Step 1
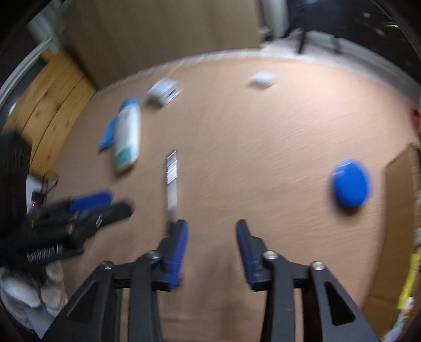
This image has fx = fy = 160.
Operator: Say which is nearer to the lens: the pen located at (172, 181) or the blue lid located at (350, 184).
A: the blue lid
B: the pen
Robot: A
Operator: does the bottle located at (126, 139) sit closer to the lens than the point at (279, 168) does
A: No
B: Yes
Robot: A
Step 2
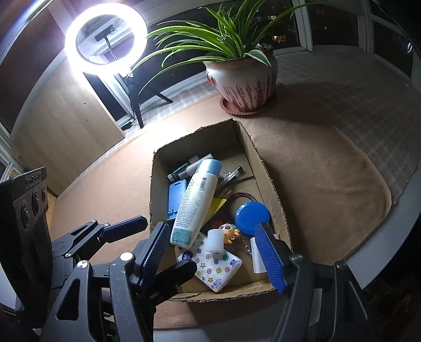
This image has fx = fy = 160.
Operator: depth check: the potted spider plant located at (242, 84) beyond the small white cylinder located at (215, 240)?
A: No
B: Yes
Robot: B
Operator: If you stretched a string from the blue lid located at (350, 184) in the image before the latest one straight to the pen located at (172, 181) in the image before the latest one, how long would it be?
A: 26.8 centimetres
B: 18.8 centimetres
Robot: B
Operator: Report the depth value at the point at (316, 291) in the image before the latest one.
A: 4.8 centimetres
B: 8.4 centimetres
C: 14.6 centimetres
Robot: A
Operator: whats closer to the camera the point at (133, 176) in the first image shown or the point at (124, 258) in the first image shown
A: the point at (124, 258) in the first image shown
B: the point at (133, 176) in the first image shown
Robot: A
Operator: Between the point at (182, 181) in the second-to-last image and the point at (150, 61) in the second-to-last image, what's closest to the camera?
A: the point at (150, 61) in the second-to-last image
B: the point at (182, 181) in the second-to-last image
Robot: B
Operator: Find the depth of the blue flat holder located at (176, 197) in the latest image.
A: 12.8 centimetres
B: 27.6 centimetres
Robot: B
